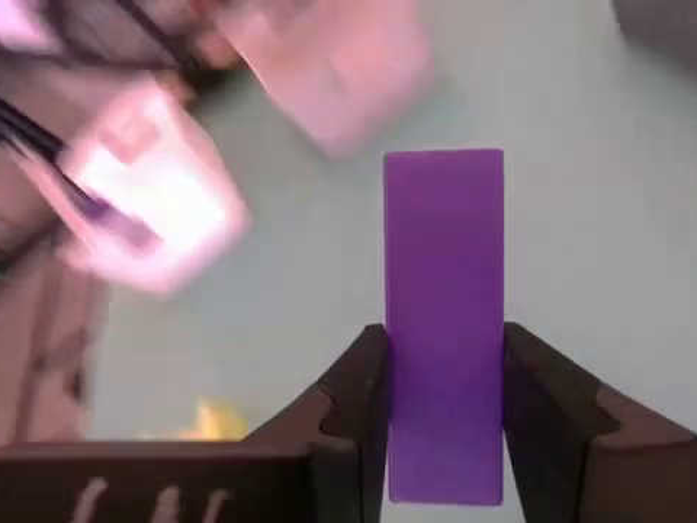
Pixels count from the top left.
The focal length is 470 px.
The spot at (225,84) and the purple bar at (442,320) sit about 55.6 centimetres from each other.
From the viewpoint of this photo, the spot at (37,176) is 55.2 centimetres away.
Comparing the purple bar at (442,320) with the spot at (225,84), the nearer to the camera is the purple bar at (442,320).
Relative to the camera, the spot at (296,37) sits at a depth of 48.5 centimetres.
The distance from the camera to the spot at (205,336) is 37.3 centimetres.
